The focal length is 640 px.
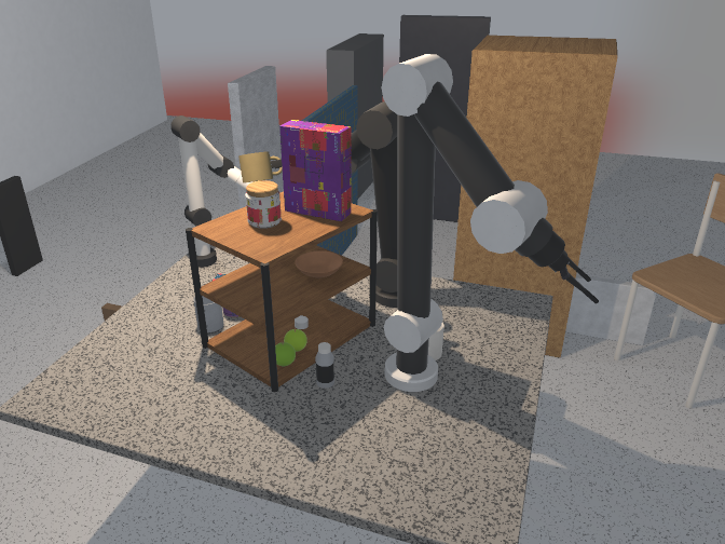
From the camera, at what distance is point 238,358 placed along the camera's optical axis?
1.614 metres

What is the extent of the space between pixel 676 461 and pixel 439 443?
1.591 meters

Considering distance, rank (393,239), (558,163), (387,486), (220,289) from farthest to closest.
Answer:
1. (558,163)
2. (393,239)
3. (220,289)
4. (387,486)

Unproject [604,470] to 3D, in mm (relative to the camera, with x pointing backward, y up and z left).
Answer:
(-2487, -754, -920)

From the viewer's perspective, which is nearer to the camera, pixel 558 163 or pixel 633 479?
pixel 633 479

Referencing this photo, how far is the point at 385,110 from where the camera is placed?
1633mm

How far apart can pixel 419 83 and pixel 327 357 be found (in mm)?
663

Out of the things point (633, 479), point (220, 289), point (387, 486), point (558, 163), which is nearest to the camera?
point (387, 486)

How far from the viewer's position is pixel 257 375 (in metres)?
1.563

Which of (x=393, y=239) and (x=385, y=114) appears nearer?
(x=385, y=114)

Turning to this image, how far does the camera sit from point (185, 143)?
188.2cm

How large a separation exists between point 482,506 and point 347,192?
765 millimetres

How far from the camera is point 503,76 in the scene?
258.2cm

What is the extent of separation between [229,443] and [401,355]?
447 millimetres

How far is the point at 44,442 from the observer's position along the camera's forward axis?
100.80 inches

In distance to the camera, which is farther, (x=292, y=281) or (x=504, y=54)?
(x=504, y=54)

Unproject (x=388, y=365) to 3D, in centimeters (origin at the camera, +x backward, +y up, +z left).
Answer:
(-156.6, -22.9, -6.4)

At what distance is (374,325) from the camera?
1.776 m

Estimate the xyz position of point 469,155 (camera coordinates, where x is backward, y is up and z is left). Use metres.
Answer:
(-1.149, 0.207, -0.191)

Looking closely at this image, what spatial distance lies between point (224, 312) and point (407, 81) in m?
0.908

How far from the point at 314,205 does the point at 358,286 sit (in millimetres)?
465

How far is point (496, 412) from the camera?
4.833ft

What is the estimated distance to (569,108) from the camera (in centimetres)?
256.4
